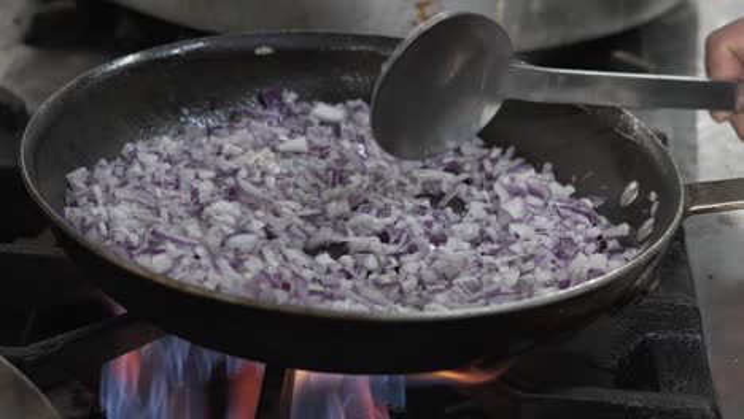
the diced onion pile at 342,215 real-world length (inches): 9.7
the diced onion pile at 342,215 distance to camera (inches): 25.5
